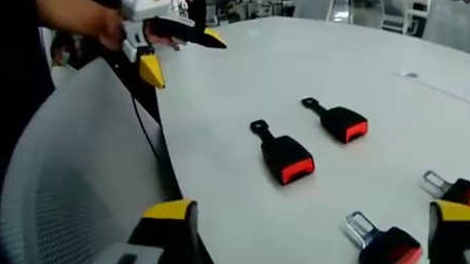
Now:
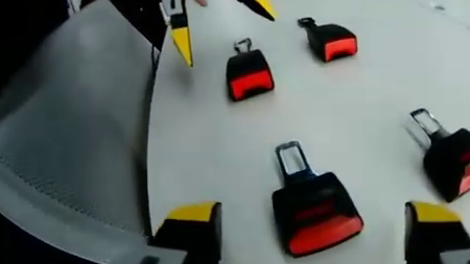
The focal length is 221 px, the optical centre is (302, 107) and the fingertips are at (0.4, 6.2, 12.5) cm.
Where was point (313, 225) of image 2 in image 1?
[399, 260]
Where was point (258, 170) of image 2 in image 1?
[332, 240]
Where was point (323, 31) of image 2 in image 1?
[334, 115]
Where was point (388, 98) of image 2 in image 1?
[401, 167]
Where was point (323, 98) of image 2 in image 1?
[355, 174]
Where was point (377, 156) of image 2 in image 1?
[409, 209]
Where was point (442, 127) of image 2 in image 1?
[445, 181]
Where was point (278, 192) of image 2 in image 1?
[365, 248]
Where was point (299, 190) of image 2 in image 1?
[382, 241]
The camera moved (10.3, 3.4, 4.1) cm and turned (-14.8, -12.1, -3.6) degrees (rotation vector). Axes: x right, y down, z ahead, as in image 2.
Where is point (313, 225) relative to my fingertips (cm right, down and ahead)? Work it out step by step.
In image 1: (399, 260)
Lens distortion: too large to triangulate
Depth ≈ 11.5 cm
Right of the camera ≈ 0.6 cm
Down from the camera ≈ 6.9 cm
From the fingertips = (right, down, depth) - fingertips = (0.6, 6.9, 11.5) - (0.4, 6.2, 12.5) = (0.2, 0.7, -1.0) cm
Between the fingers? yes
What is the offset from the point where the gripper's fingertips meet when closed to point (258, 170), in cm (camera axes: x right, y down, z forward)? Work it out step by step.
In image 1: (332, 240)
Lens distortion: noticeable, but triangulation still works here
Without the rotation = (332, 240) rotated by (14.8, 12.1, 3.6) degrees = (369, 178)
Disparity in x = 369 - 258 = 111 px
Pixels from centre = 369 - 302 = 67 px
Depth = (focal length × move right - pixels from centre × move ahead) / disparity = (221 × 10.3 - 67 × 4.1) / 111 = (2276.3 - 274.7) / 111 = 2001.6 / 111 = 18.0 cm
Right of the camera ≈ -3.8 cm
Down from the camera ≈ 5.4 cm
From the fingertips = (right, down, depth) - fingertips = (-3.8, 5.4, 18.0) - (0.4, 6.2, 12.5) = (-4.2, -0.8, 5.5) cm
Between the fingers? no
